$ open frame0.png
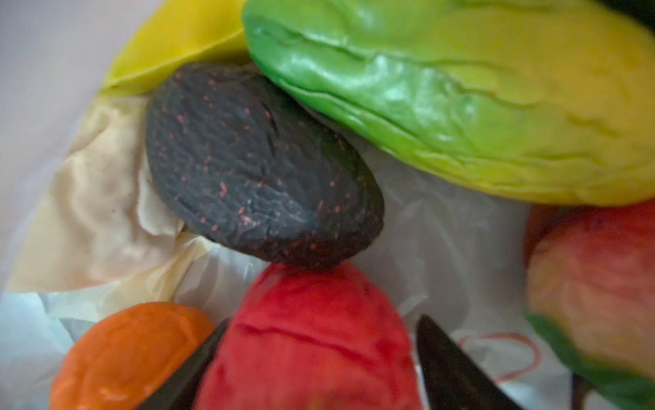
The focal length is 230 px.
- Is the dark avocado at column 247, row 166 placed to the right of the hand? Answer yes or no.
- no
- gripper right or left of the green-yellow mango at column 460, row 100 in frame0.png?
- left
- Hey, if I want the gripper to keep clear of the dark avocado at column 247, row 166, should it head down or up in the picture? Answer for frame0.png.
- down
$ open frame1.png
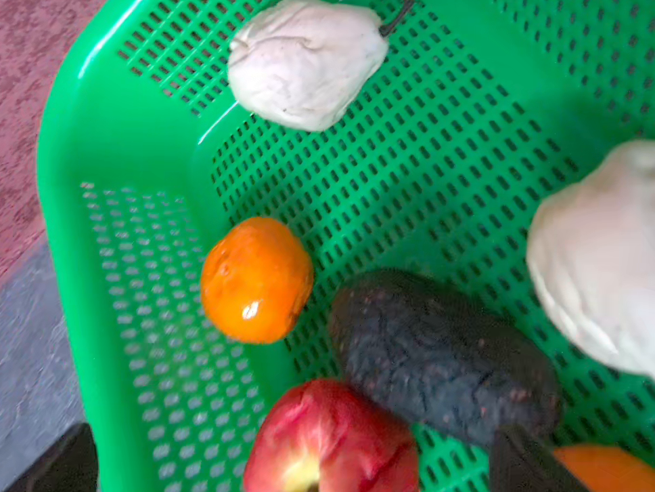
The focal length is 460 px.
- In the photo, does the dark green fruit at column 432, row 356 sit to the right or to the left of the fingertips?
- right
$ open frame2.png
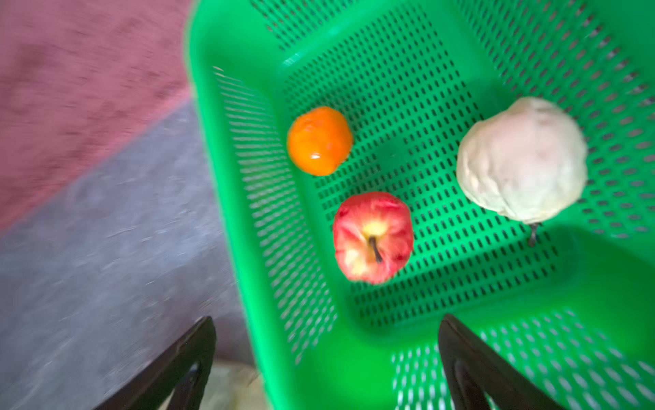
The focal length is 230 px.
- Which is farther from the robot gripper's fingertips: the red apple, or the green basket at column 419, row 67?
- the green basket
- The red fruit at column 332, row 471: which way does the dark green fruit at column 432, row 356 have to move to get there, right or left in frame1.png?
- left
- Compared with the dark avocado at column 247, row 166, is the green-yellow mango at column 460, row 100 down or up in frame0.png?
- up
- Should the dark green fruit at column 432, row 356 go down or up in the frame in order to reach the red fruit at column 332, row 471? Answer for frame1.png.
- down
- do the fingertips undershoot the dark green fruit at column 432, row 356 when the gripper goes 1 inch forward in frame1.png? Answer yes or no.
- yes
